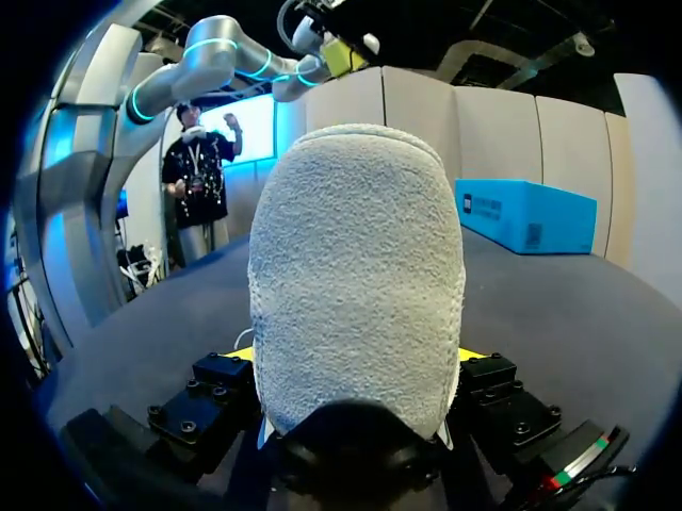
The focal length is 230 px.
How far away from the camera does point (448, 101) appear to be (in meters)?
1.47

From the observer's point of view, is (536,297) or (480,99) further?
(480,99)

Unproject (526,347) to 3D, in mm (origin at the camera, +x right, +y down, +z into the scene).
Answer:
(138, 69, 133)

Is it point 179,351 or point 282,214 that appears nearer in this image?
point 282,214

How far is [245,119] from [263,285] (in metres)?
2.20

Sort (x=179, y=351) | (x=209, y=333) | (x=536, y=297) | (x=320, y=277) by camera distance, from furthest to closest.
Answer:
(x=536, y=297) → (x=209, y=333) → (x=179, y=351) → (x=320, y=277)

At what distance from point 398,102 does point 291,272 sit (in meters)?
1.81

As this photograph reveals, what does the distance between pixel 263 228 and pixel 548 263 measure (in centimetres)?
44.1

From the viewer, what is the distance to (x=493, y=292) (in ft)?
0.74

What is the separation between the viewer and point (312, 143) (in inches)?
2.50

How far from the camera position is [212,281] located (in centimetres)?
27.6

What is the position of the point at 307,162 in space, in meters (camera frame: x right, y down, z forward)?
(-0.015, -0.030, 0.062)

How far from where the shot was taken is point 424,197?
61mm

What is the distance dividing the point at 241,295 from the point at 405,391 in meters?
0.24

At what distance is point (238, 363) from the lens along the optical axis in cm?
7.9

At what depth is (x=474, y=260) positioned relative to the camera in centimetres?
33.2

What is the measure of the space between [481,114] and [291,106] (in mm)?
1708

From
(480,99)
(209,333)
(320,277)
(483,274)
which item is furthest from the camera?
(480,99)

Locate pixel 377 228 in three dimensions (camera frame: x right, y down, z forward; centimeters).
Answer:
(0.6, -0.9, 6.0)

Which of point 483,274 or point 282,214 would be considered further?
point 483,274

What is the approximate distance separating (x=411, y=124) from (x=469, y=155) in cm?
60.1

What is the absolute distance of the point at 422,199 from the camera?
0.06 m

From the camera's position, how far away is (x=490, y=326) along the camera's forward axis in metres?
0.17
